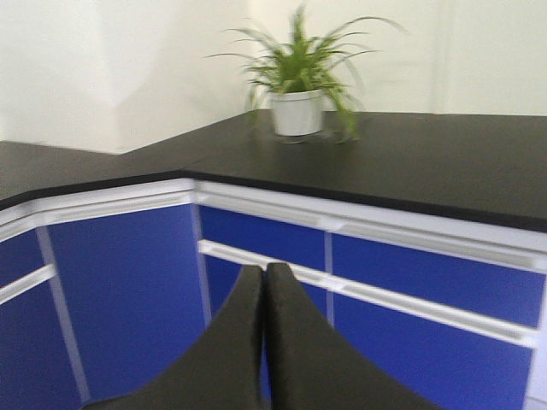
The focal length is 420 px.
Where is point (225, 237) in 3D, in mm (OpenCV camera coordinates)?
(-102, 132, 1082)

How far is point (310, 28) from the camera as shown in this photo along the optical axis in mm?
1521

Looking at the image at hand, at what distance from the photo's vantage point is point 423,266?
794 millimetres

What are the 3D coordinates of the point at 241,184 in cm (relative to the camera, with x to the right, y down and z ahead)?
(-5.3, -0.4, 95.5)

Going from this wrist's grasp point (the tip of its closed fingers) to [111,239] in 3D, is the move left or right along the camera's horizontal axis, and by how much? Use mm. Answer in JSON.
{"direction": "left", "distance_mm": 365}

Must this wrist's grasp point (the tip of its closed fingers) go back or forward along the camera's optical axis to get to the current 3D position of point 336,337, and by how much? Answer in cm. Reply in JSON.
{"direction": "back", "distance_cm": 4.1}

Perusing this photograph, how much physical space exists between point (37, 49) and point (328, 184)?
1020 mm

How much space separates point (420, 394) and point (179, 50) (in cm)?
114.5

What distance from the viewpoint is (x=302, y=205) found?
2.946 ft

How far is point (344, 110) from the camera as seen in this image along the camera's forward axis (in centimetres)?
115.5

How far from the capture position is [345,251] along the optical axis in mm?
884

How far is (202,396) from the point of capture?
0.061m

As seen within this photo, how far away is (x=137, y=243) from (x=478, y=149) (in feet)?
2.824

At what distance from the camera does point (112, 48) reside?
1.157 metres

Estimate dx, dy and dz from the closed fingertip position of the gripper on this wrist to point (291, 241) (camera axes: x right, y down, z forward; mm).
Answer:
(60, 94, 837)

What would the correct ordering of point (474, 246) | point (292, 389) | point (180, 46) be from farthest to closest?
point (180, 46)
point (474, 246)
point (292, 389)

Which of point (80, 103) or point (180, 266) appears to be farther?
point (80, 103)

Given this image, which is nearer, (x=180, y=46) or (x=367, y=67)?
(x=180, y=46)

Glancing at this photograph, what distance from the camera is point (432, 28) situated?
1.300 m

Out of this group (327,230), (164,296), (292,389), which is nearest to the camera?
(292,389)

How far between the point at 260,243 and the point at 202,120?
0.629 m

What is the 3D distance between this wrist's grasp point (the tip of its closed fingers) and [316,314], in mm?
35

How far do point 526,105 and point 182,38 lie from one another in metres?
1.046

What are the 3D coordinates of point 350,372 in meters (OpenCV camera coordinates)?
(0.014, 0.030, 0.068)

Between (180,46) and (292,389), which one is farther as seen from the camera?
(180,46)

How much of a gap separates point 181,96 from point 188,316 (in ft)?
2.271

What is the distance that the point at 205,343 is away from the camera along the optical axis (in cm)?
7.9
